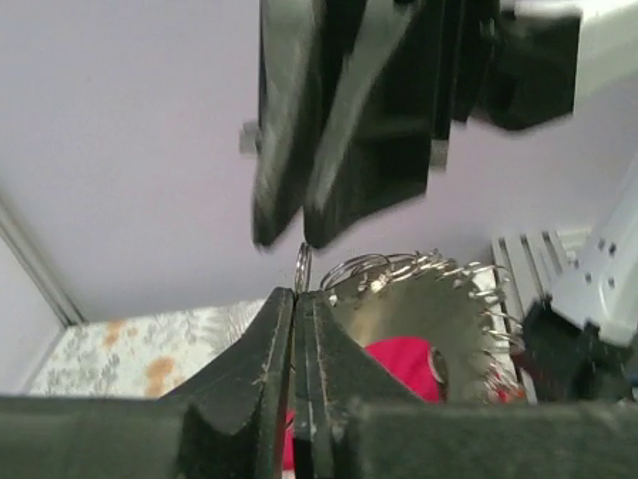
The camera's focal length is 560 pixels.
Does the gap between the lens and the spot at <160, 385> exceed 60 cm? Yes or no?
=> yes
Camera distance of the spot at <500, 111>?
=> 28 cm
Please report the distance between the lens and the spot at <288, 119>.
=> 14 cm
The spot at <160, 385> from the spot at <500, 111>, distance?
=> 63 cm
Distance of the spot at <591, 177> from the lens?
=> 75 cm
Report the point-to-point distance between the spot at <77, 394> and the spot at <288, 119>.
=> 78 cm
